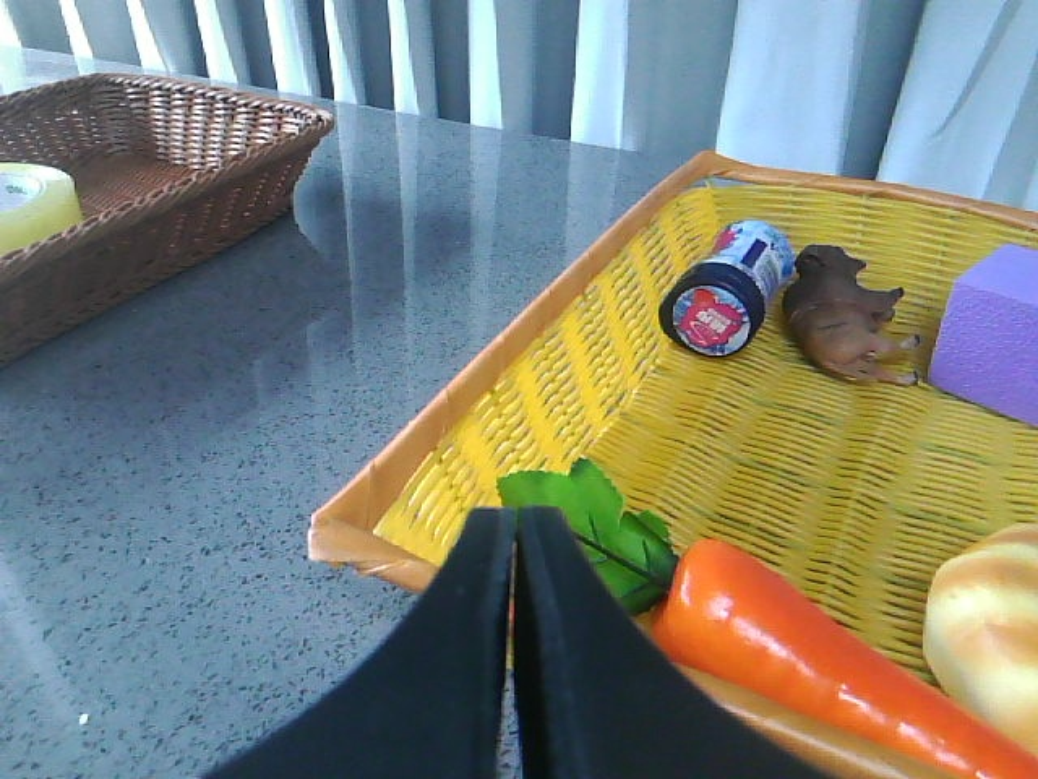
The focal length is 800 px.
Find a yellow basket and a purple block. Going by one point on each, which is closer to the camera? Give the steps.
Yellow basket: pixel (487, 375), depth ~ 29.3 cm
Purple block: pixel (999, 335), depth ~ 36.7 cm
Compare the depths: 29.3 < 36.7
Answer: yellow basket
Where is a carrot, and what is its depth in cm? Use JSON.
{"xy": [811, 656], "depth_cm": 21.9}
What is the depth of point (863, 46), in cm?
59.4
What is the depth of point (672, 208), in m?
0.446
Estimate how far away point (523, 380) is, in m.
0.313
